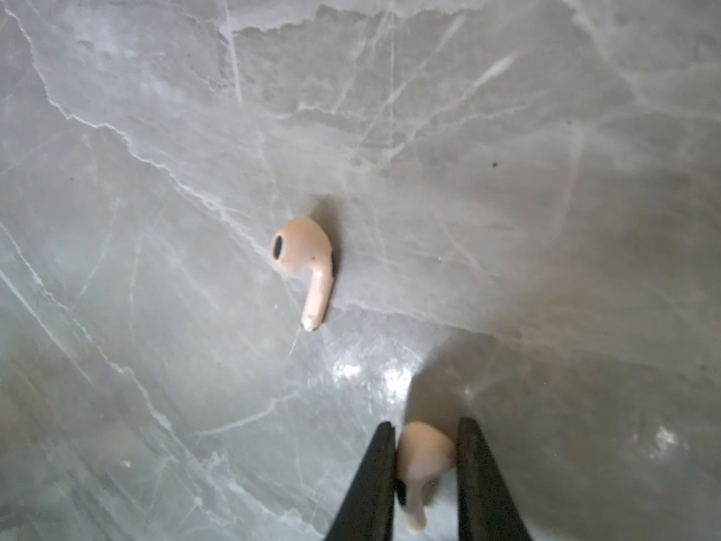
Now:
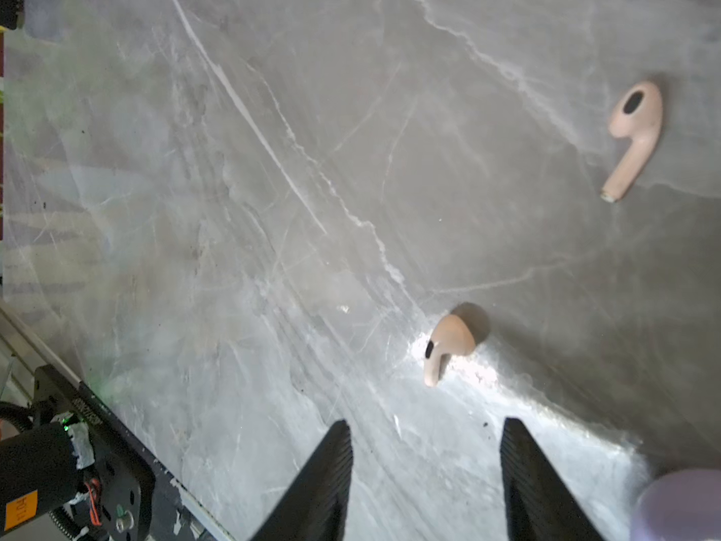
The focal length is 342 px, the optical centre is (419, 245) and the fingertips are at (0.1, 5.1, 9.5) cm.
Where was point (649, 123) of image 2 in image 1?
[309, 259]
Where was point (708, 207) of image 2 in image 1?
[392, 323]
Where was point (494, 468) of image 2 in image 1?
out of view
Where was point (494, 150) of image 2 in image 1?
[216, 283]
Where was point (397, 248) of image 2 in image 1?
[158, 393]
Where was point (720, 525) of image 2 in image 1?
out of view
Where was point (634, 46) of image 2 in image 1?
[301, 172]
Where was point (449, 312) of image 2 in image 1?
[217, 454]
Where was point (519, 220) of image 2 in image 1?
[253, 352]
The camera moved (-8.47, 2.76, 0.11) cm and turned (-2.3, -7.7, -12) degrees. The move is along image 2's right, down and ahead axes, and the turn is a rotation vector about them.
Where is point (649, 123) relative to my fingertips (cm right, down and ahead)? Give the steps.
Same point in image 1: (309, 259)
Lens distortion: small
Without the rotation = (309, 259) rotated by (2.3, 7.7, 12) degrees = (358, 227)
Shift in x = 358 - 649 = -291 px
Pixels from centre = 358 - 419 = -61 px
Depth = (focal length * move right - pixels from centre * move ahead) / shift = (342 * (-8.47) - (-61) * 0.11) / (-291) = (-2896.74 - (-6.71)) / (-291) = -2890.03 / (-291) = 9.9 cm
Right of the camera: about 6.7 cm
Down from the camera: about -3.3 cm
Offset = (right, down, depth) - fingertips = (6.7, -3.3, 9.9) - (0.1, 5.1, 9.5) = (6.6, -8.4, 0.4) cm
Is that point where the fingertips would close? no
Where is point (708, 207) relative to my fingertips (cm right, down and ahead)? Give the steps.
Same point in image 1: (392, 323)
Lens distortion: small
Without the rotation = (392, 323) rotated by (2.3, 7.7, 12) degrees = (424, 306)
Shift in x = 424 - 708 = -284 px
Pixels from centre = 424 - 419 = 5 px
Depth = (focal length * move right - pixels from centre * move ahead) / shift = (342 * (-8.47) - 5 * 0.11) / (-284) = (-2896.74 - 0.55) / (-284) = -2897.29 / (-284) = 10.2 cm
Right of the camera = (x - centre x) * depth / focal length = (708 - 419) * 10.2 / 342 = 8.6 cm
Down from the camera = (y - centre y) * depth / focal length = (207 - 245) * 10.2 / 342 = -1.1 cm
Offset = (right, down, depth) - fingertips = (8.6, -1.1, 10.2) - (0.1, 5.1, 9.5) = (8.5, -6.2, 0.7) cm
Is that point where the fingertips would close? no
